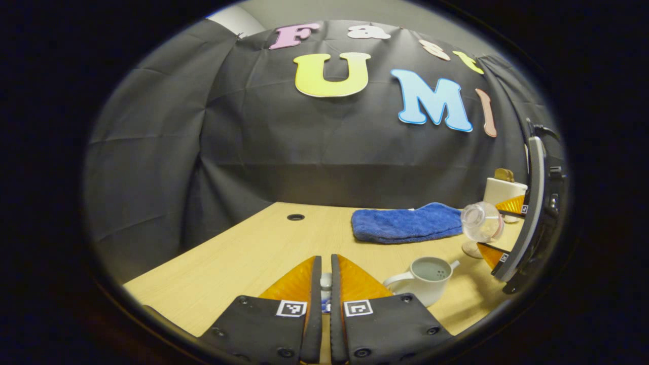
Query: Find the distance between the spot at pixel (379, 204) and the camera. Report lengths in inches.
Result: 25.2 inches
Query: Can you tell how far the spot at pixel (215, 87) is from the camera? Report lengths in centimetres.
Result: 56.5 centimetres
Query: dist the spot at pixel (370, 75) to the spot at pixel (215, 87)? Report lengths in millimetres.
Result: 796 millimetres
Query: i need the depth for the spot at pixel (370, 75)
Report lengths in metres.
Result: 0.541 metres
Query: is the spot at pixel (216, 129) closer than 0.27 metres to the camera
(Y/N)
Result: N
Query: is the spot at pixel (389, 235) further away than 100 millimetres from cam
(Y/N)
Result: Y
